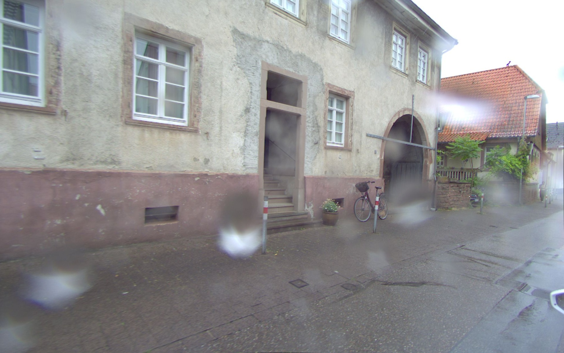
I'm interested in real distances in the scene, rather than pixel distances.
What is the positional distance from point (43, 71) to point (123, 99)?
1012 mm

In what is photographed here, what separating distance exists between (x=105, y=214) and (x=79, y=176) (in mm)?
651

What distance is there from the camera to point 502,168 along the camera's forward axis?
1662 centimetres

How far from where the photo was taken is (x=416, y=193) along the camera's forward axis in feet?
42.6

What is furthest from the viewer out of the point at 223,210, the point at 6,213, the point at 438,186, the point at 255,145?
the point at 438,186

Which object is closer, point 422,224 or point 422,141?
point 422,224

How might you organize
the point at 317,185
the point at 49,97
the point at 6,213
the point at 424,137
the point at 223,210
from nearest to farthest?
the point at 6,213 < the point at 49,97 < the point at 223,210 < the point at 317,185 < the point at 424,137

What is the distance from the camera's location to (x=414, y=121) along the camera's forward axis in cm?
1203

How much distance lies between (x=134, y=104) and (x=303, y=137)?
391 centimetres

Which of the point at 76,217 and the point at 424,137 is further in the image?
the point at 424,137

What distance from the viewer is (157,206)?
5.36 metres

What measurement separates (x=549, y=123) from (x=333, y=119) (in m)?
57.6

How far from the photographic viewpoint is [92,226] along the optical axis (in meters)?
4.49

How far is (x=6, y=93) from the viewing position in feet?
12.9

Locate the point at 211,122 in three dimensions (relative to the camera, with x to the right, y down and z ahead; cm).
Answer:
(-145, -106, 574)

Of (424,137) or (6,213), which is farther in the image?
(424,137)

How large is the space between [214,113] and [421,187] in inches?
402

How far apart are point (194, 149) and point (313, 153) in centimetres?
333

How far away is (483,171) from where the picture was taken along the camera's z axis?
2007 centimetres

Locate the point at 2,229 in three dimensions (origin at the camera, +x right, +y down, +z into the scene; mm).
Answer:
(-3693, 636, 3797)

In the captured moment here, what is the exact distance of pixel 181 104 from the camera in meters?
5.54

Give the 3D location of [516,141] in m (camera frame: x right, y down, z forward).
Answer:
(14.20, -2.19, 17.65)

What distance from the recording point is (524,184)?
19391 millimetres
